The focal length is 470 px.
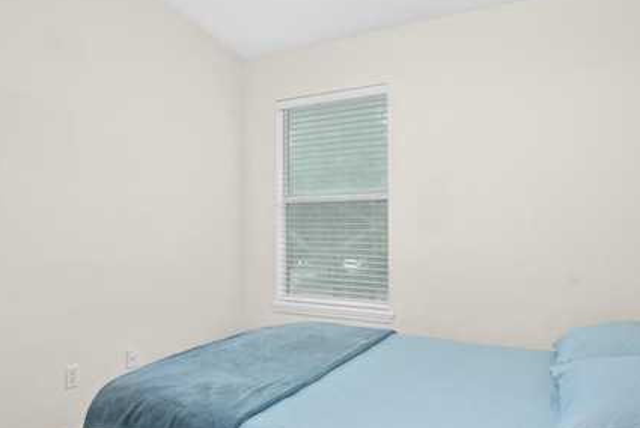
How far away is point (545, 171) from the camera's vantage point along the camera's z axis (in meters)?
2.89

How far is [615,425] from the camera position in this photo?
1165 mm

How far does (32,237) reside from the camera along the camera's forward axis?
2.42 meters

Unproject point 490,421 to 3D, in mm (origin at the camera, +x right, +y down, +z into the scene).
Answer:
(535, 653, 1472)

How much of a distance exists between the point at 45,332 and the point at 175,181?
1285mm

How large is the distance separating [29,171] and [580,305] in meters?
3.12

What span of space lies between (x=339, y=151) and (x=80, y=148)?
5.95 ft

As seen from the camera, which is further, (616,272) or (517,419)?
(616,272)

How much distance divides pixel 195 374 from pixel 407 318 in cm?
185

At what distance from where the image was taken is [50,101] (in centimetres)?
254

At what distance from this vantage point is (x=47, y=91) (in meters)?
2.53

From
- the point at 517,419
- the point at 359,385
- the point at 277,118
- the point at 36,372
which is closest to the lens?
the point at 517,419

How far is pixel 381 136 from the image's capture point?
138 inches

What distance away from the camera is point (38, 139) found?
8.11 feet

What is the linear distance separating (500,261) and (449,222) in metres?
0.40

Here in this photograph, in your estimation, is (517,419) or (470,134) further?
(470,134)

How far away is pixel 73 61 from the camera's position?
2.67 m

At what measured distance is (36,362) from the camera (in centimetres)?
241

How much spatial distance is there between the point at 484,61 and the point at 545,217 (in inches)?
41.8

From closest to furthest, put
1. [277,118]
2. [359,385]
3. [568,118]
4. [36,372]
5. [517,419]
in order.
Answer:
[517,419], [359,385], [36,372], [568,118], [277,118]

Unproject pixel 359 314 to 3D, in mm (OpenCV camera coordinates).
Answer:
(285, 736, 3438)

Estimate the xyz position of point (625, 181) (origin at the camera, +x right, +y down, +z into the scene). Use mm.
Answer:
(1704, -175, 2701)

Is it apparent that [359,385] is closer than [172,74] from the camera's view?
Yes
